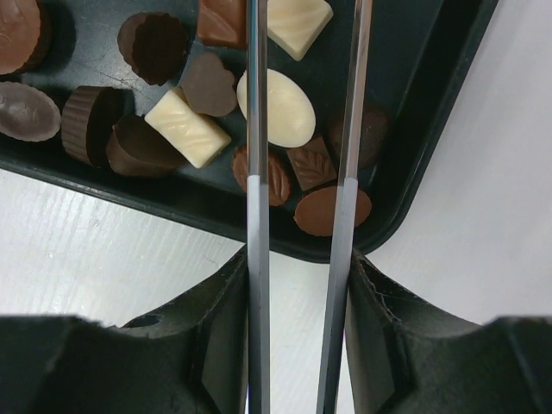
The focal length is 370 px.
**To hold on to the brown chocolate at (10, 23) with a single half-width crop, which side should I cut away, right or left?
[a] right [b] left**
a

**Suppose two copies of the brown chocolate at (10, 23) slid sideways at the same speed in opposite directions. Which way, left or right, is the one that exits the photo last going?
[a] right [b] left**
a

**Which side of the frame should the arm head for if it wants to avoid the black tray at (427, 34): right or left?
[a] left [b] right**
a

